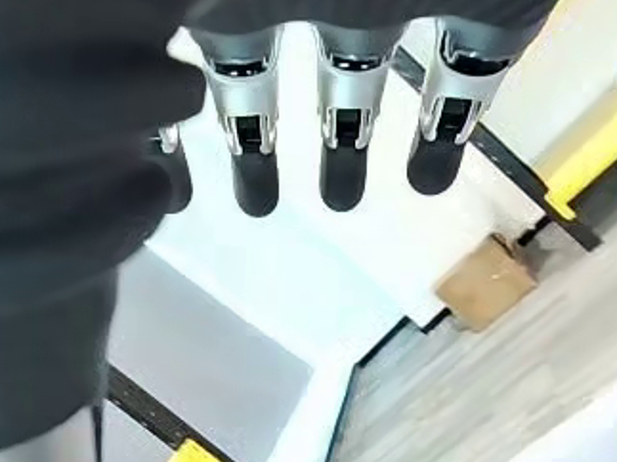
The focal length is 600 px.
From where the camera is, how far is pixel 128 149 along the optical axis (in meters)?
0.061

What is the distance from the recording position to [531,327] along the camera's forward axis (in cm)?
158.4

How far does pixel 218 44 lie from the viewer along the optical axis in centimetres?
13.2

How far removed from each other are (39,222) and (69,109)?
11 mm

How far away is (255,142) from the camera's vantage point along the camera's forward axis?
0.170 m

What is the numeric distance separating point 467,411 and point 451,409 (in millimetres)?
79

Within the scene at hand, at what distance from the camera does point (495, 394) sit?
147.3 centimetres

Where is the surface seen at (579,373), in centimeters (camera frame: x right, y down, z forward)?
(59.1, 31.1, 128.7)

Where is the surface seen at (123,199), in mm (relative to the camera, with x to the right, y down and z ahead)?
(-19, -3, 61)

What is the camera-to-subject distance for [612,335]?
4.262 ft

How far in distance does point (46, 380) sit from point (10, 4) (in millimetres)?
37

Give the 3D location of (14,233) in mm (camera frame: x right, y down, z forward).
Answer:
(-26, 0, 54)

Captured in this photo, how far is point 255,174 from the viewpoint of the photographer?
178mm

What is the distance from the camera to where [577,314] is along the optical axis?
4.795 feet

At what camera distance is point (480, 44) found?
116 mm
